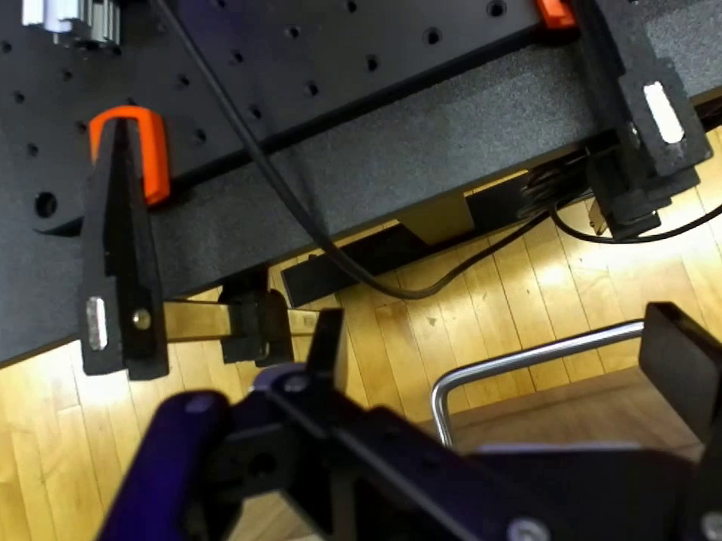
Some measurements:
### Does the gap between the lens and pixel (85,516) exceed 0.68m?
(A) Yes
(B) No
A

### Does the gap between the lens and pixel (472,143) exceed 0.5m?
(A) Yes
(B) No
B

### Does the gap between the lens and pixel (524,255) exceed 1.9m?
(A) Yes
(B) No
B

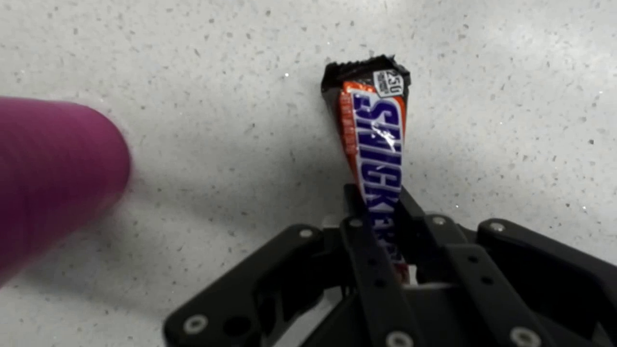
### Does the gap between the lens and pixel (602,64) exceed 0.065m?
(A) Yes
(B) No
A

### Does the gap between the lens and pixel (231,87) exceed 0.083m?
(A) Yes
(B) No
A

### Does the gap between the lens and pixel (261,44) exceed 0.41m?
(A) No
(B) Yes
A

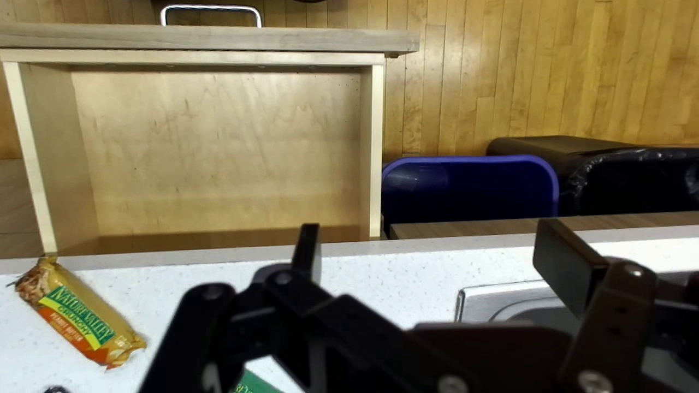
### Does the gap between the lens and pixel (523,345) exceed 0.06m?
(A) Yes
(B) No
A

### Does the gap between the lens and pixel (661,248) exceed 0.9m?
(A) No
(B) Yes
A

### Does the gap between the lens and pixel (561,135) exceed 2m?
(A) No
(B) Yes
A

